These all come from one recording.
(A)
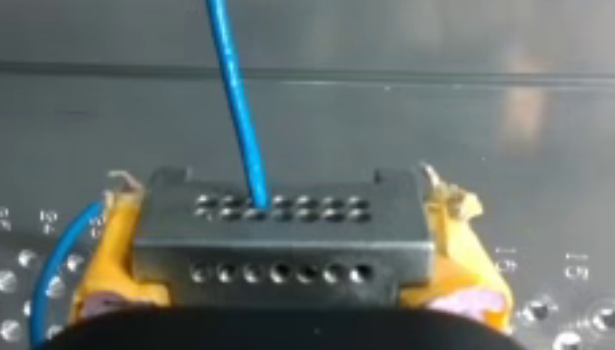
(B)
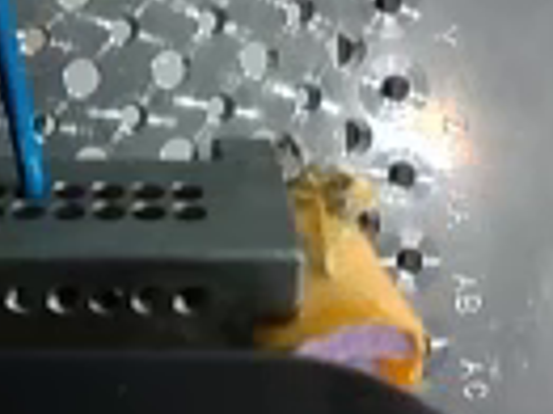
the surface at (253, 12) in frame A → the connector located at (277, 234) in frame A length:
15 cm.
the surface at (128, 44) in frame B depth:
28 cm.
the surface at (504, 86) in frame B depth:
30 cm.
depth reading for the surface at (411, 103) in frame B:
30 cm.
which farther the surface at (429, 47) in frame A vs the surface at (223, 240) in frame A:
The surface at (429, 47) in frame A.
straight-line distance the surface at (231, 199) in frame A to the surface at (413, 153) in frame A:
13 cm.
